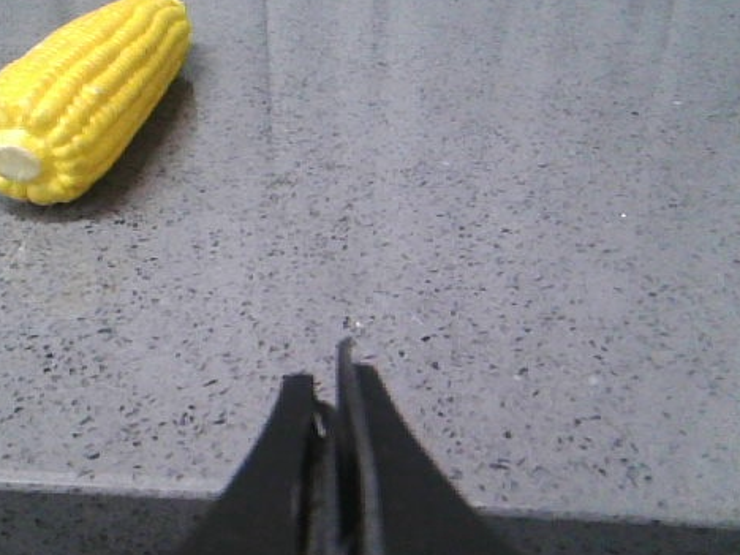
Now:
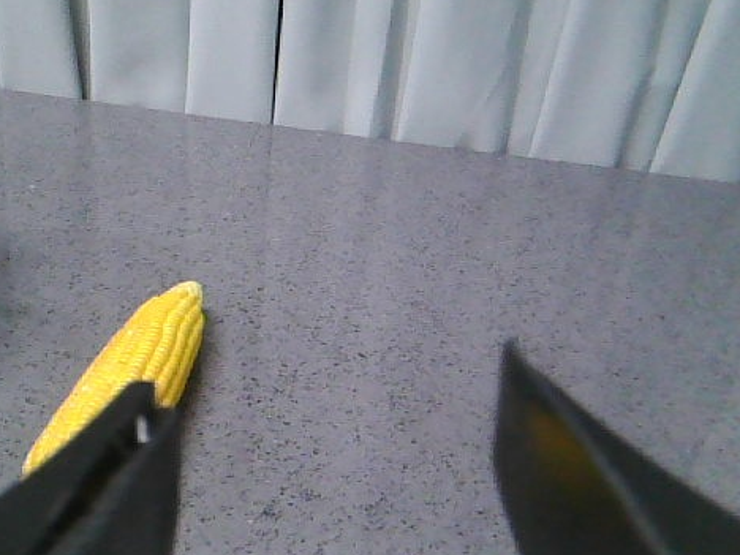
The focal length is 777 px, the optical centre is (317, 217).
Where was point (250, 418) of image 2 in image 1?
[254, 115]
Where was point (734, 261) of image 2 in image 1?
out of view
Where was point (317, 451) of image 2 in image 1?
[337, 133]
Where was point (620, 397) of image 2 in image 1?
[697, 72]
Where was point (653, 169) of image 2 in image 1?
out of view
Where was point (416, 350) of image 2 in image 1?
[446, 56]
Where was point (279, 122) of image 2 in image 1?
out of view
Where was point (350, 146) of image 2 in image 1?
out of view
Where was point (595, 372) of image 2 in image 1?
[662, 57]
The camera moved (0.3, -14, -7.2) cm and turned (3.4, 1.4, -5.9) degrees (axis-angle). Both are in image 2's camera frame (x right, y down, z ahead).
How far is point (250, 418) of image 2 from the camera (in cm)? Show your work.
In image 1: (254, 115)
Lens distortion: small
With the camera's turn undone = (254, 115) rotated by (-3.4, -1.4, 5.9) degrees = (244, 154)
Disparity in y = 154 − 418 = -264 px
Pixels from centre = 154 − 217 = -63 px
Depth = (focal length × move down − pixels from centre × move ahead) / disparity = (777 × (-14) − (-63) × (-7.2)) / (-264) = (-10878 − 453.6) / (-264) = -11331.6 / (-264) = 42.9 cm
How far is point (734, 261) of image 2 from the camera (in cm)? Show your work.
In image 1: out of view, so can't triangulate
Depth by eye ≈ 64.8 cm
